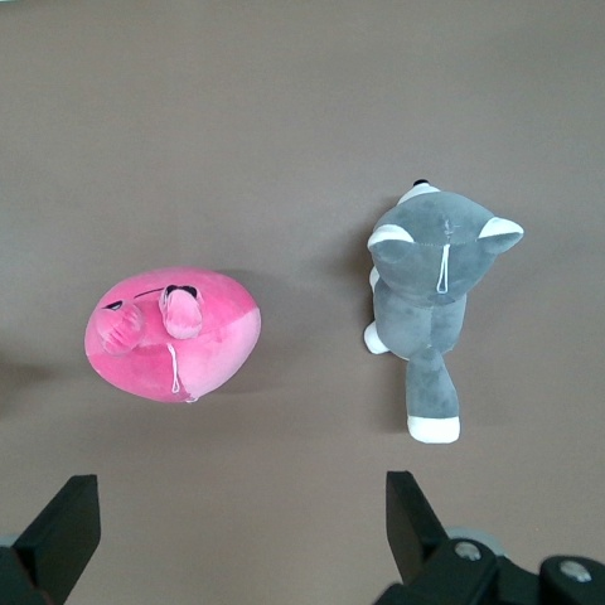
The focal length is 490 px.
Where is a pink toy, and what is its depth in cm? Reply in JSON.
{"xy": [173, 330], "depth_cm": 43.0}
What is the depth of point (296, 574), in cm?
63.0
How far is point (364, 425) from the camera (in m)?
0.614
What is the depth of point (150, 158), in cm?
60.3
